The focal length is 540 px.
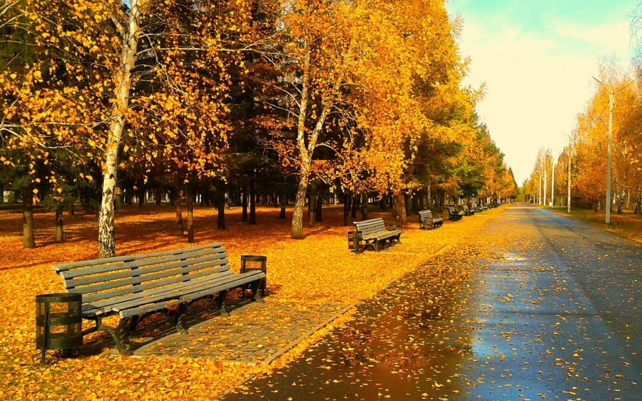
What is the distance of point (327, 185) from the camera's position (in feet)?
88.5

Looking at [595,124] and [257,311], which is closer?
[257,311]

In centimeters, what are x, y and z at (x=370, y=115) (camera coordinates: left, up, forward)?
(-166, 284, 1804)

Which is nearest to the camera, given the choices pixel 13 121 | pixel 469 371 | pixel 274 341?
pixel 469 371

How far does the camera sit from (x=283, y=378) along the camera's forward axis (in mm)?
5196

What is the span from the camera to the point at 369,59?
645 inches

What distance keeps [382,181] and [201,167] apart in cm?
748

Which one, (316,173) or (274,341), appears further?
(316,173)

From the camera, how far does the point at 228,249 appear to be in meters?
16.6

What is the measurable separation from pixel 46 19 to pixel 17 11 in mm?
3501

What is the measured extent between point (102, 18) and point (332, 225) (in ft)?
68.3

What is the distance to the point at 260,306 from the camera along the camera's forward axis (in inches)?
337

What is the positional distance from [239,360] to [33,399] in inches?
74.0

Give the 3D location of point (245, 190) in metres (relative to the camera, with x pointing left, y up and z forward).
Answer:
(3.82, 0.50, 27.57)

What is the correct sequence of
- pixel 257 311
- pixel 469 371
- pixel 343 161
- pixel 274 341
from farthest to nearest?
1. pixel 343 161
2. pixel 257 311
3. pixel 274 341
4. pixel 469 371

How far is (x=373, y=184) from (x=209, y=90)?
261 inches

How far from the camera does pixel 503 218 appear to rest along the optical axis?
43.7 m

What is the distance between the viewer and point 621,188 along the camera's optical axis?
51.2 metres

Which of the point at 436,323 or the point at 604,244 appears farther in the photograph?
the point at 604,244

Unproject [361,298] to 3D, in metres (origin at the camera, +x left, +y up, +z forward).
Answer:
(-0.70, -1.67, 9.31)

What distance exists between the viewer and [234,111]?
68.0 feet

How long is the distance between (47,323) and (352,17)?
41.6 ft

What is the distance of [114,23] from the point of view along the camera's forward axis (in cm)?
1284
